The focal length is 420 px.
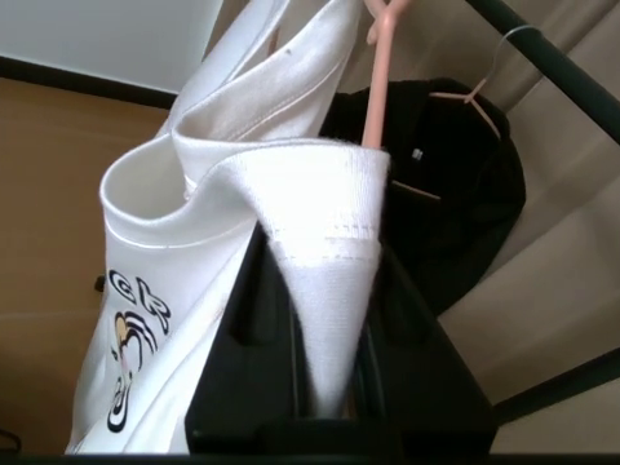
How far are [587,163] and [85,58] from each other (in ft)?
5.789

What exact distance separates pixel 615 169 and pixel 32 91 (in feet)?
6.356

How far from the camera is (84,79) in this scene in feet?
5.475

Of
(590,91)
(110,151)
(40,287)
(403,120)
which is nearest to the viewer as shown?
(590,91)

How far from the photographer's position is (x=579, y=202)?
0.594 metres

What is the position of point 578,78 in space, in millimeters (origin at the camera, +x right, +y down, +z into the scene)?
(244, -141, 390)

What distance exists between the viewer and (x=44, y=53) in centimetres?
156.5

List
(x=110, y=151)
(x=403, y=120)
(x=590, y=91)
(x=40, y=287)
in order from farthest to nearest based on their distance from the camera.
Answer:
(x=110, y=151)
(x=40, y=287)
(x=403, y=120)
(x=590, y=91)

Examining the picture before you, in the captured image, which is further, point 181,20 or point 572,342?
point 181,20

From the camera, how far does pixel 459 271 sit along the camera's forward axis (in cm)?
72.9

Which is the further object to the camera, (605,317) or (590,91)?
(605,317)

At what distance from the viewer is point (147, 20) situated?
1.555 m

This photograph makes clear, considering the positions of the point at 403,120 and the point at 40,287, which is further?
the point at 40,287

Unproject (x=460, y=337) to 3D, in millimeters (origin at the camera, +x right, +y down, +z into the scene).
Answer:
(269, 190, 763)

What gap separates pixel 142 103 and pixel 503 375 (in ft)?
5.822

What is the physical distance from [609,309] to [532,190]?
192 mm

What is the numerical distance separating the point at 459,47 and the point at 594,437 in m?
0.606

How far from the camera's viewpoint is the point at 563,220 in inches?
23.96

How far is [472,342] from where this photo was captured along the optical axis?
74.8cm

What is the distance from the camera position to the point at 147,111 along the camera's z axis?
1.832 meters

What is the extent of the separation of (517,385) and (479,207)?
0.296m

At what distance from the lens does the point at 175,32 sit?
1.608m

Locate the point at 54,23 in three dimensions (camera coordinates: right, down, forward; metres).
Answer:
(-0.978, -0.801, 1.502)
